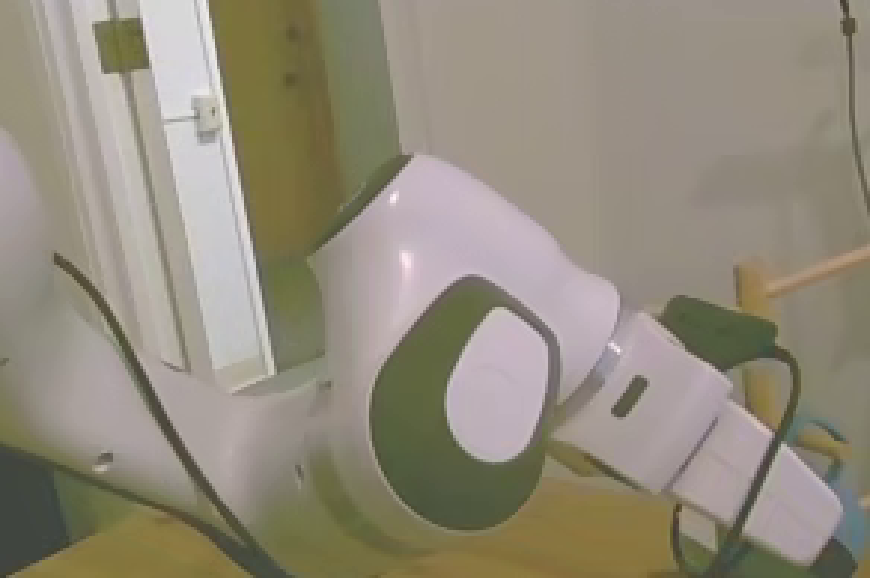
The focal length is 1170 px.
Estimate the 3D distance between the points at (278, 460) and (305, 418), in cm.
2.9
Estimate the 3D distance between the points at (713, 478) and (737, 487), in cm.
1.1
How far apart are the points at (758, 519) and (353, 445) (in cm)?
18.2
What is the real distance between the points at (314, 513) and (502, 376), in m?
0.100
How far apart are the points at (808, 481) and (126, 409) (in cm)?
30.1
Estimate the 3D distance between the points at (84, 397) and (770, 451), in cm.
29.7
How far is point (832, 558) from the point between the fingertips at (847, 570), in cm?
2.4
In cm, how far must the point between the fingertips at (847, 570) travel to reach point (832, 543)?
3.1
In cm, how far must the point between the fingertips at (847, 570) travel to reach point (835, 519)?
14.4
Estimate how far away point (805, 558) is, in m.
0.521
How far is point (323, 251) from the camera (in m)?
0.517
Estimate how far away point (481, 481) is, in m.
0.466
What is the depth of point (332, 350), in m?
0.498
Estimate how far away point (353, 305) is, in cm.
49.7
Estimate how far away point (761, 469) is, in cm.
51.3
